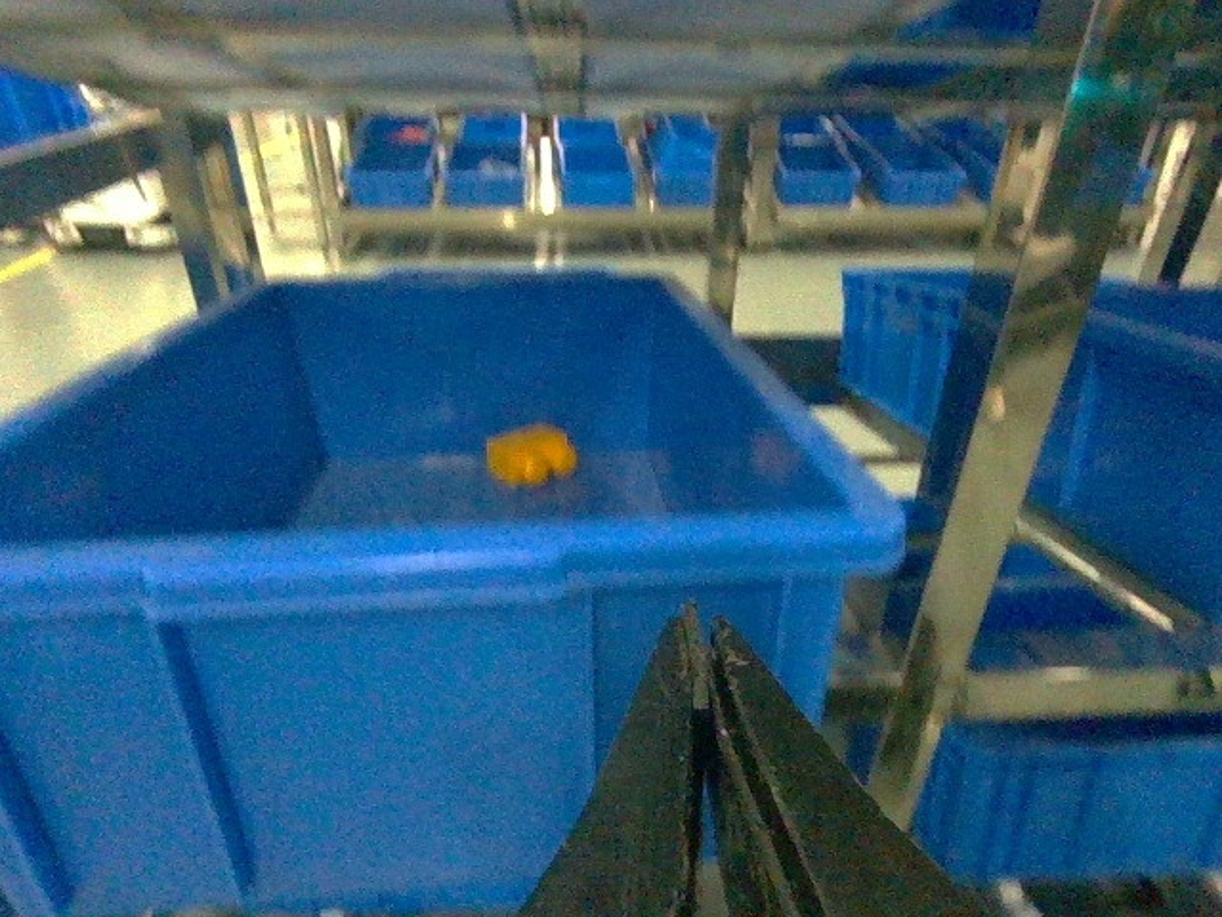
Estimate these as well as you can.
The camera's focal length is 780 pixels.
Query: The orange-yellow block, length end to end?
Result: I'd say 0.075m.
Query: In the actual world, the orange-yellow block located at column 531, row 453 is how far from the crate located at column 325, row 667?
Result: Roughly 0.420m.
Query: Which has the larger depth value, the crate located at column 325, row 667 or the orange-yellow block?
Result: The orange-yellow block is further away.
